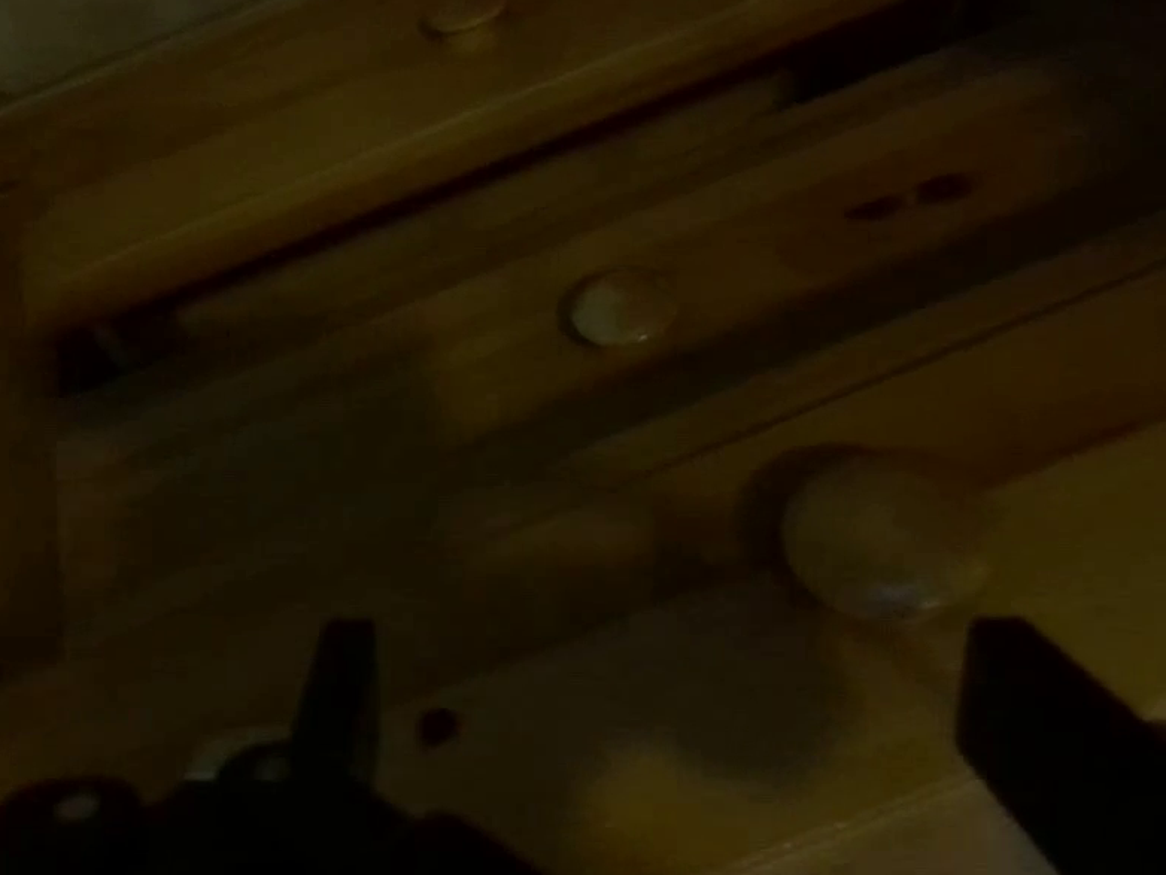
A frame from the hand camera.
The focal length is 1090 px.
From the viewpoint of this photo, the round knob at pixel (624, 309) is 456 mm away.
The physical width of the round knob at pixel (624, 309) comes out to 44 mm.
